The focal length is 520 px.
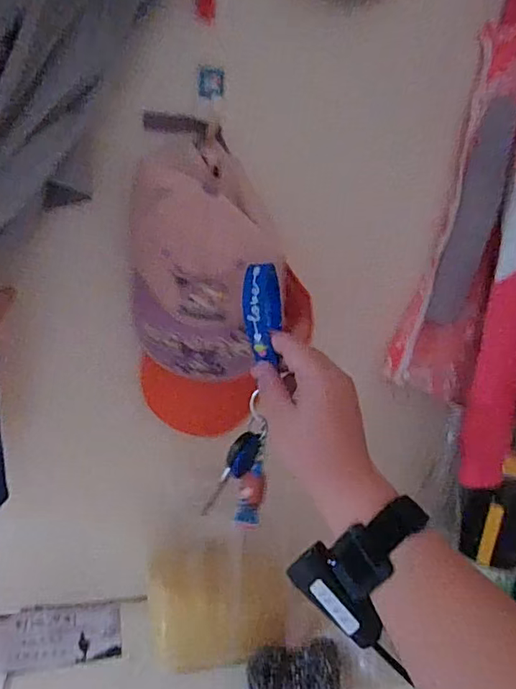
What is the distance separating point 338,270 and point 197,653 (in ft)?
1.500

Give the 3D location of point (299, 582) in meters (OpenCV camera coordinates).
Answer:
(0.029, 0.167, 0.365)

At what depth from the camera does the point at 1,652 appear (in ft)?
1.903

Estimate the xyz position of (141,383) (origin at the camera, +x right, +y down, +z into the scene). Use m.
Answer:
(-0.130, 0.043, 0.571)

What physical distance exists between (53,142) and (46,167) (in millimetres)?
20

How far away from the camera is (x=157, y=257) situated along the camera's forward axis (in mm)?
462

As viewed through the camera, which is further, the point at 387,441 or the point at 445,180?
the point at 387,441

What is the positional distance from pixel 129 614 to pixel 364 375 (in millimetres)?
421

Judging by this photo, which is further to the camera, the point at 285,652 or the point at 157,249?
the point at 285,652

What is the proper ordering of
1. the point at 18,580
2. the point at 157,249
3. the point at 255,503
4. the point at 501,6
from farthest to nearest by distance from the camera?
the point at 18,580
the point at 501,6
the point at 157,249
the point at 255,503

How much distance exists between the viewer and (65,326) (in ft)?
1.866

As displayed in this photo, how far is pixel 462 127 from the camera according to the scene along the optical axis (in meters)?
0.567

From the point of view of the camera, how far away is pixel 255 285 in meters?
0.398

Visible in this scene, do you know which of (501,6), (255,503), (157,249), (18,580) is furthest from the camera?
(18,580)

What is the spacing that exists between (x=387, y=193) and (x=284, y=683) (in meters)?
0.550

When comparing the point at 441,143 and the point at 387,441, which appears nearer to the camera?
the point at 441,143

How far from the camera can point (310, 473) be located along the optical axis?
0.360 metres

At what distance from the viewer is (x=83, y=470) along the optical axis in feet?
1.982

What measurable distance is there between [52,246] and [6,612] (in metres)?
0.447

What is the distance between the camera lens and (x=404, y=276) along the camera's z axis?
2.006ft

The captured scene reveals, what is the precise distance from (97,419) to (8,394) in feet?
0.337

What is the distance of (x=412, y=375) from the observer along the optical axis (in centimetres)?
63.2

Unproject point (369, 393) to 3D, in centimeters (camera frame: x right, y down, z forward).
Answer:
(13.6, 6.0, 63.8)
